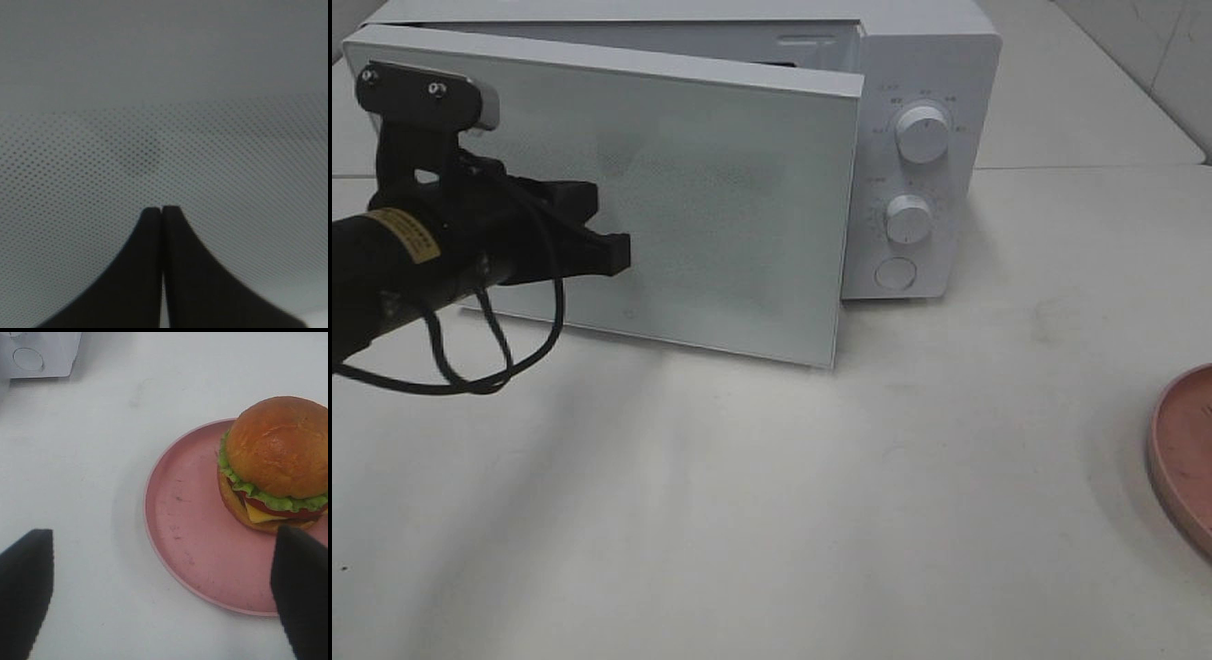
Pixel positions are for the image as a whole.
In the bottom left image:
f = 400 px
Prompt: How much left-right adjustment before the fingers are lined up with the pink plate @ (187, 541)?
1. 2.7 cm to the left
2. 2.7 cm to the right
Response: 2

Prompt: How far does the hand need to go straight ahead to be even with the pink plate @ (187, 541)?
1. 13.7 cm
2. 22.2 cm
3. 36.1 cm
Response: 2

